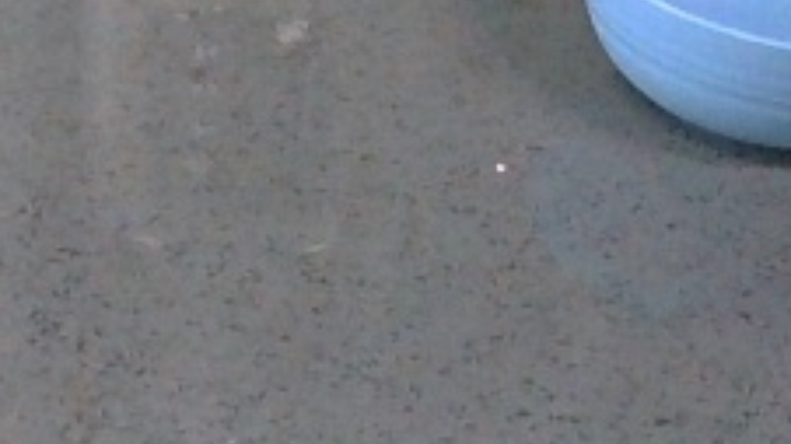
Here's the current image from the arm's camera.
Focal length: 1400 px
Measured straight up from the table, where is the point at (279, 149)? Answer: 0 mm
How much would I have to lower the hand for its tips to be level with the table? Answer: 178 mm
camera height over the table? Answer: 251 mm
